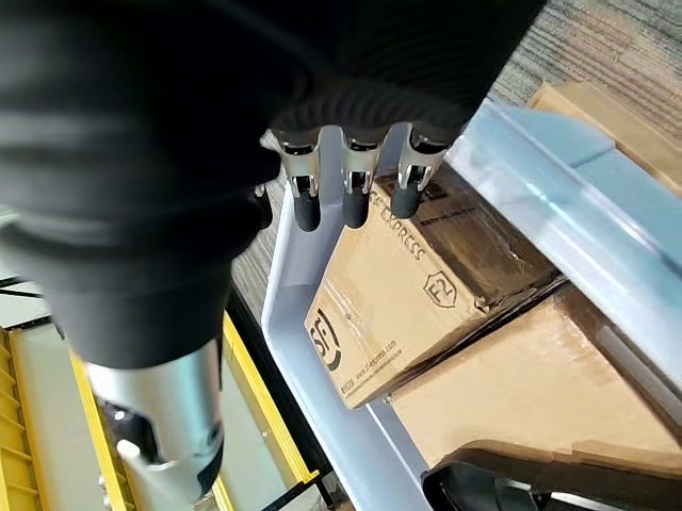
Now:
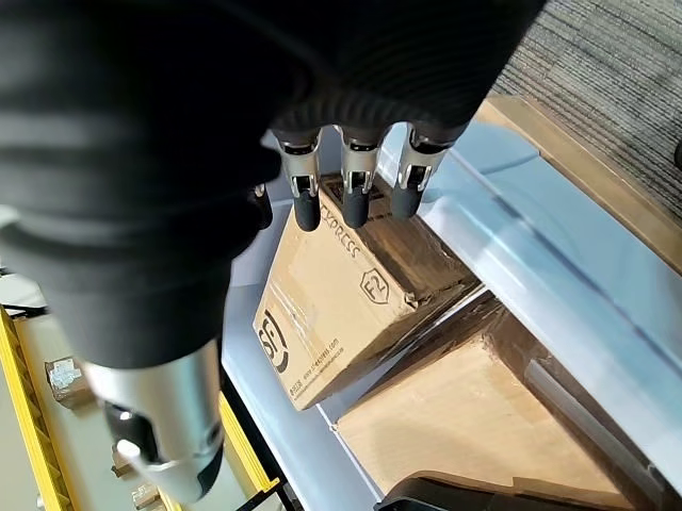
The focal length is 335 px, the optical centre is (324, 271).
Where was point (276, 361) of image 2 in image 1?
[327, 359]
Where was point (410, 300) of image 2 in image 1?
[480, 305]
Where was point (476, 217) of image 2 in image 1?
[577, 223]
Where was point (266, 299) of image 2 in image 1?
[320, 298]
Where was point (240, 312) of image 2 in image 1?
[290, 310]
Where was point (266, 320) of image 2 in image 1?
[319, 319]
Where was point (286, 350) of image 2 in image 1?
[338, 349]
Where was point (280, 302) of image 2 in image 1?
[334, 302]
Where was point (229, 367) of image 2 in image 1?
[281, 363]
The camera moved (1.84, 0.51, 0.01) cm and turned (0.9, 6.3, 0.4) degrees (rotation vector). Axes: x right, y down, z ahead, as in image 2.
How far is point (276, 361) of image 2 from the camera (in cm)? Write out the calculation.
In image 1: (327, 359)
Lens distortion: small
Corrected for the turn = (327, 359) rotated by (-0.9, -6.3, -0.4) degrees = (291, 365)
Disparity in x = 291 - 276 = 15 px
Pixels from centre = 291 - 324 = -33 px
Depth = (focal length * move right - pixels from centre * move ahead) / disparity = (335 * 1.84 - (-33) * 0.01) / 15 = (616.4 - (-0.33)) / 15 = 616.73 / 15 = 41.1 cm
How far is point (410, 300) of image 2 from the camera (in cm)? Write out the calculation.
In image 1: (480, 305)
Lens distortion: small
Corrected for the turn = (480, 305) rotated by (-0.9, -6.3, -0.4) degrees = (438, 308)
Disparity in x = 438 - 410 = 28 px
Pixels from centre = 438 - 324 = 114 px
Depth = (focal length * move right - pixels from centre * move ahead) / disparity = (335 * 1.84 - 114 * 0.01) / 28 = (616.4 - 1.14) / 28 = 615.26 / 28 = 22.0 cm
